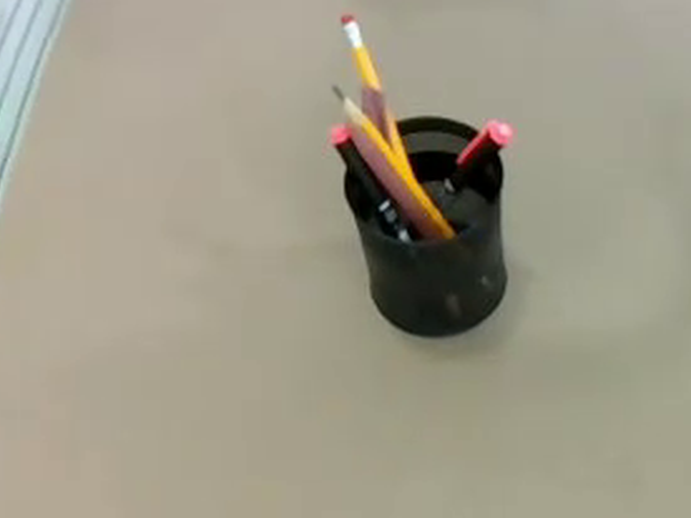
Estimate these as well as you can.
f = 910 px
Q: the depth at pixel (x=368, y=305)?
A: 21.4in.
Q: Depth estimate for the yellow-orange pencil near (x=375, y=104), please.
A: 18.6in.
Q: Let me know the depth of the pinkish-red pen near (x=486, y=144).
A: 18.1in.
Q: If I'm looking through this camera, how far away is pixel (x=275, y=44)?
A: 26.8in.
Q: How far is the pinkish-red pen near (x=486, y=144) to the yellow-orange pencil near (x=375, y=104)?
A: 2.4in.
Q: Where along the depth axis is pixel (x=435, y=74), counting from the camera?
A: 25.2in.
